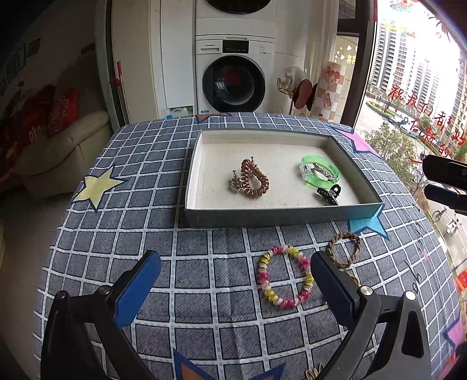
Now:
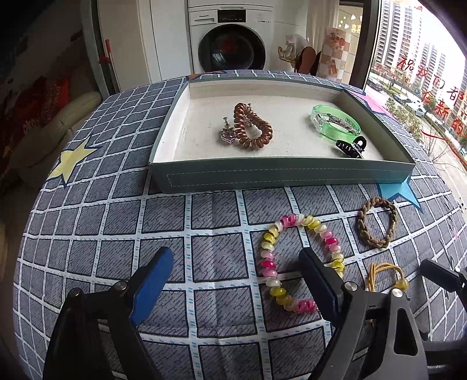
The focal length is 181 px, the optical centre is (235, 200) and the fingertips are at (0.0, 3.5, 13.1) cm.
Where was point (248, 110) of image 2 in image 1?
[251, 165]
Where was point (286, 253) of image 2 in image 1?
[275, 270]
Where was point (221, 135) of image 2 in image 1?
[230, 184]
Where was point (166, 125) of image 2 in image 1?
[190, 175]
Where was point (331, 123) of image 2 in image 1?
[315, 171]
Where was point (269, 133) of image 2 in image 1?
[266, 185]
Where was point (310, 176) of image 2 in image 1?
[294, 218]
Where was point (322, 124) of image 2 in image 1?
[307, 174]
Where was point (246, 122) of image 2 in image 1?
[250, 173]
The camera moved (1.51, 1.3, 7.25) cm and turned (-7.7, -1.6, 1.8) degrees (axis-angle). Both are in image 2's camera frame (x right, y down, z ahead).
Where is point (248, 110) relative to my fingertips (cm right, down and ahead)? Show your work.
Match in image 1: (251, 165)
Lens distortion: too large to triangulate
Depth ≈ 19.2 cm
Right of the camera ≈ 1.5 cm
Down from the camera ≈ -10.4 cm
From the fingertips = (right, down, depth) - fingertips = (1.5, -10.4, 19.2) - (0.0, 3.5, 13.1) = (1.5, -13.9, 6.1) cm
Would closing now pinch that exact spot? no
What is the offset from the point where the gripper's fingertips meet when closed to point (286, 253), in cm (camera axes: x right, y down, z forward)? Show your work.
Match in image 1: (275, 270)
Lens distortion: too large to triangulate
Depth ≈ 12.2 cm
Right of the camera ≈ 3.6 cm
Down from the camera ≈ 3.8 cm
From the fingertips = (right, down, depth) - fingertips = (3.6, 3.8, 12.2) - (0.0, 3.5, 13.1) = (3.6, 0.3, -0.9) cm
Would closing now pinch that exact spot? maybe
